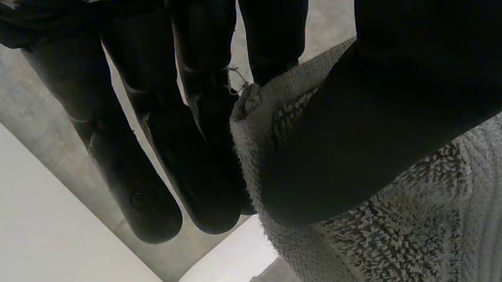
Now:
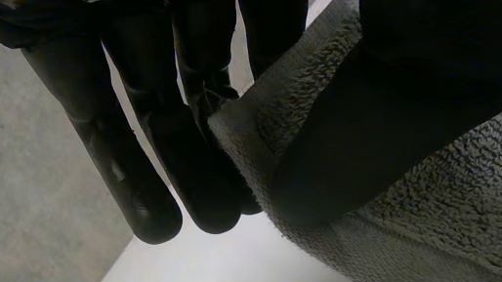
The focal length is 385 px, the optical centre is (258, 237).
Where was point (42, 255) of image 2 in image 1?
hidden
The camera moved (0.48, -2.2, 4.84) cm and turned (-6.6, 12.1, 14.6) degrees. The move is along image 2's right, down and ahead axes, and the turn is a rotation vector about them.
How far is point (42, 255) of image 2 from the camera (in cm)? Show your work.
In image 1: hidden, so can't triangulate
Depth ≈ 54.2 cm
